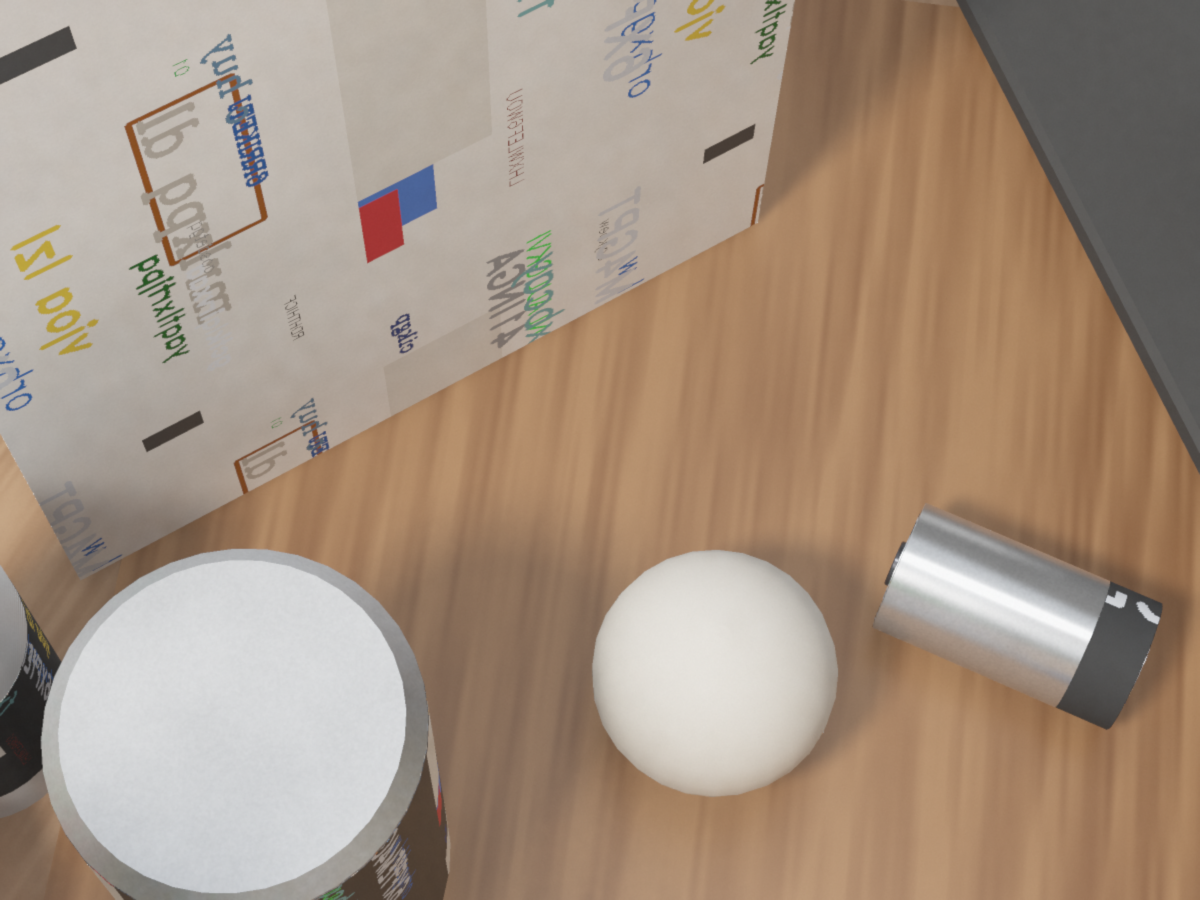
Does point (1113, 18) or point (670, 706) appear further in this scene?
point (1113, 18)

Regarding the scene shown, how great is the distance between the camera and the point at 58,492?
508mm

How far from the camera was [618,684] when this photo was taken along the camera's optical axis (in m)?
0.500

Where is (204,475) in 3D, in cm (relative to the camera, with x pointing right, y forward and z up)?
(-9.6, 54.2, -0.6)

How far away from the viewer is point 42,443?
48.6 centimetres

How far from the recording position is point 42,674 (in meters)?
0.497

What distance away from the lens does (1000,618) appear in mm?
522

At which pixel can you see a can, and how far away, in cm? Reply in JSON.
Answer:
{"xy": [247, 739], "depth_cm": 42.4}

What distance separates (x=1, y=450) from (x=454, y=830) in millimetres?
153

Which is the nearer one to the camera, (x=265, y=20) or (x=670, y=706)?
(x=265, y=20)

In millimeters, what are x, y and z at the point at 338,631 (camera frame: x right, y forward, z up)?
(-51, 433, -35)

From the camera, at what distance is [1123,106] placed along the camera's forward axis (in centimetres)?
60.4

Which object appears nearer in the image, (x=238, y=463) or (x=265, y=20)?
(x=265, y=20)

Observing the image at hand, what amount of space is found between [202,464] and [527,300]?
91 millimetres

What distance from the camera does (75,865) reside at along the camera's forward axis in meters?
0.525

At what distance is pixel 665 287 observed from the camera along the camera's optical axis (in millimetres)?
590

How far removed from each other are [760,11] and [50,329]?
172mm

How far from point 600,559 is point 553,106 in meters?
0.126
